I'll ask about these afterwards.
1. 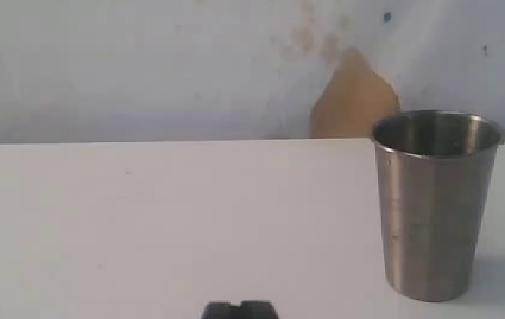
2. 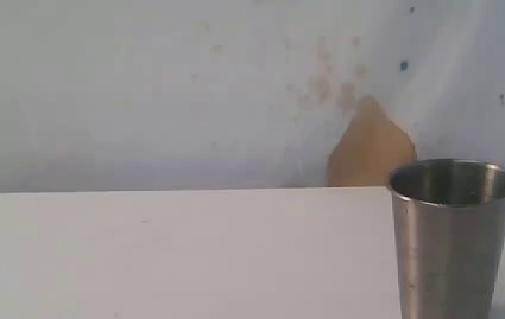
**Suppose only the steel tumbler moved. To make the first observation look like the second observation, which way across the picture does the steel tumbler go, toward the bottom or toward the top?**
Toward the bottom.

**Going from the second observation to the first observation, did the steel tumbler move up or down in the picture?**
Up.

